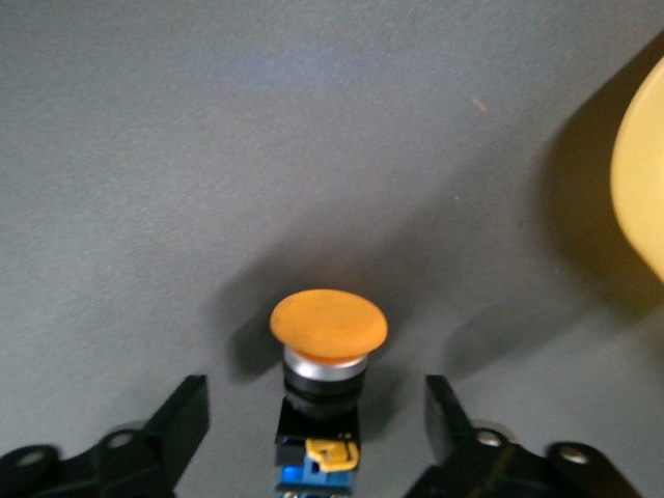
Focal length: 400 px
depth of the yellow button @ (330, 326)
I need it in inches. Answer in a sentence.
From the viewpoint of this photo, the yellow button @ (330, 326) is 5.0in away.

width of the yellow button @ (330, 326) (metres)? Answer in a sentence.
The yellow button @ (330, 326) measures 0.038m across.

